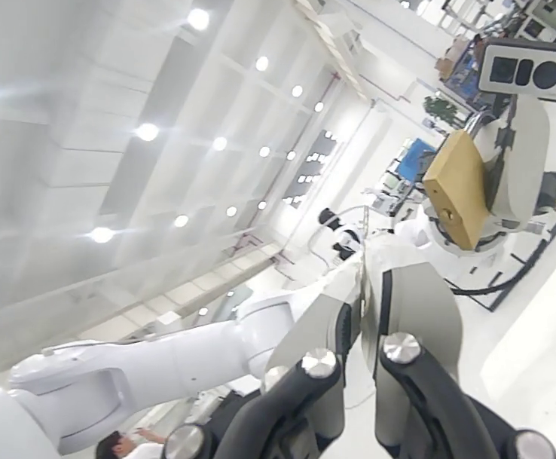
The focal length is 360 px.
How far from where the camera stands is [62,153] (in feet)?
12.317

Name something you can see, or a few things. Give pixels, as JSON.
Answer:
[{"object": "key", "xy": [366, 304]}]

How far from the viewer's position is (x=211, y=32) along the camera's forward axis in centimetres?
436.0

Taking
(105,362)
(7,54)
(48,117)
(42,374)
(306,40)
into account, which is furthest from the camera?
(306,40)

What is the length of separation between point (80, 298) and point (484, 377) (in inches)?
204.83

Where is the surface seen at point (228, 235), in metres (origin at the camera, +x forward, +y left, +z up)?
(6.943, 0.831, -0.112)

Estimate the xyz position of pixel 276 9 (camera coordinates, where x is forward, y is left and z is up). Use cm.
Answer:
(496.9, -2.5, 288.1)

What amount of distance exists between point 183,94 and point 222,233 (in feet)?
9.418

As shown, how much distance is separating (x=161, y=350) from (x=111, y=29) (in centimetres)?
366.6

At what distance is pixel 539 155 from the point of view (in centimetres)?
16.4

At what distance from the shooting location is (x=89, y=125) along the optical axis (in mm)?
3814

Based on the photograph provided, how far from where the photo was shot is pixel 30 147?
349.2cm

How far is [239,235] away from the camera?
711.5 cm

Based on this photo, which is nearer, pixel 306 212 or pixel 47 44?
pixel 47 44

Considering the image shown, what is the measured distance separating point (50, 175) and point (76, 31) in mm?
1316

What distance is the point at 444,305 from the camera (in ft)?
0.301

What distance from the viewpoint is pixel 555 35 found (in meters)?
4.312
